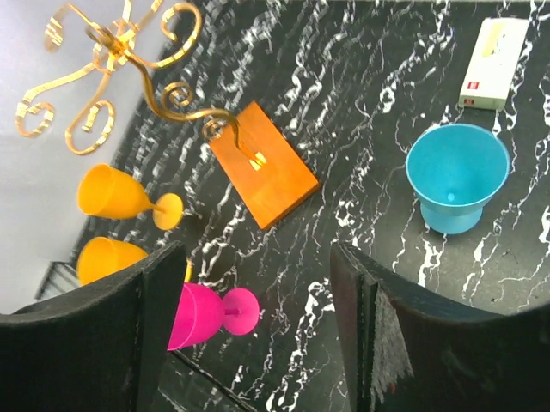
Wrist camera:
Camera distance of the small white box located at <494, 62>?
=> The depth is 0.436 m.
